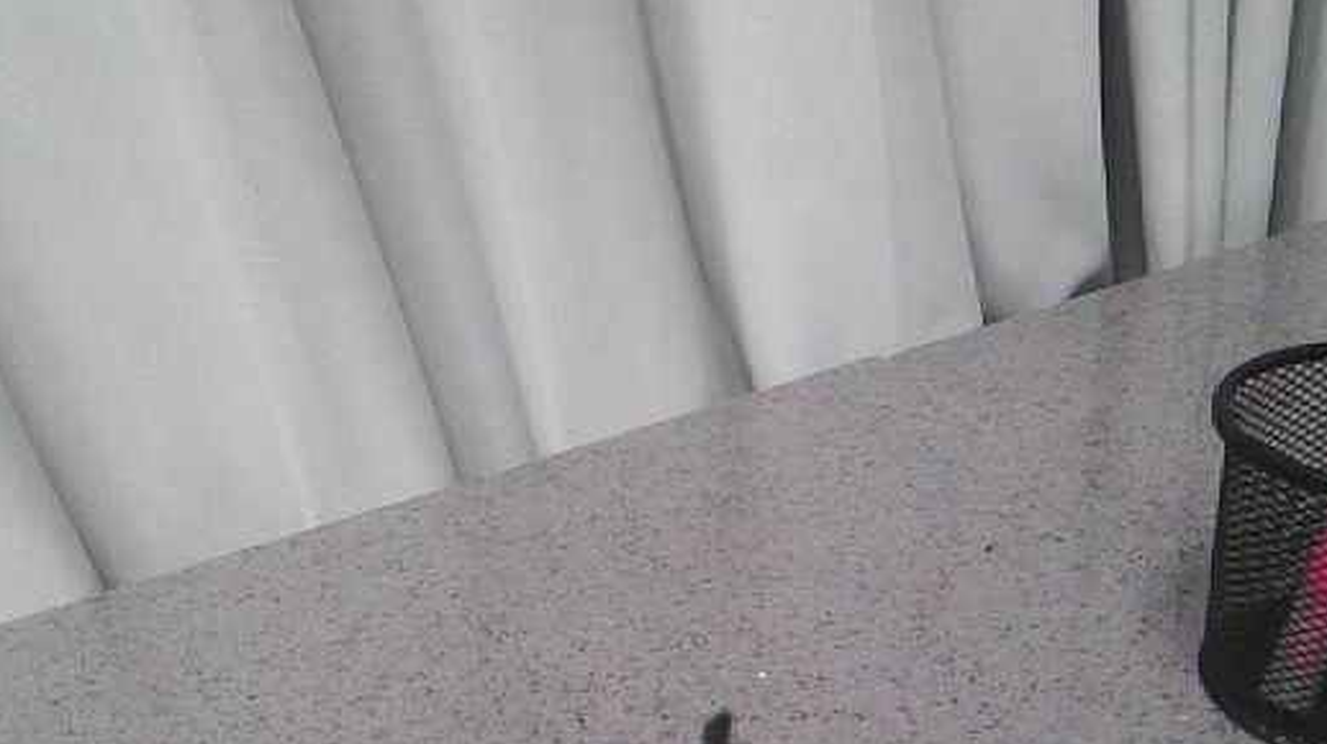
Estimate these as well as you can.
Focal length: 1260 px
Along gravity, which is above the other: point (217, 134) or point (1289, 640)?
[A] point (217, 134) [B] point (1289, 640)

A

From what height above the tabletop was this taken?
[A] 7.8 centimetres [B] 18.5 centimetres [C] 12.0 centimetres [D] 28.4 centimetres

D

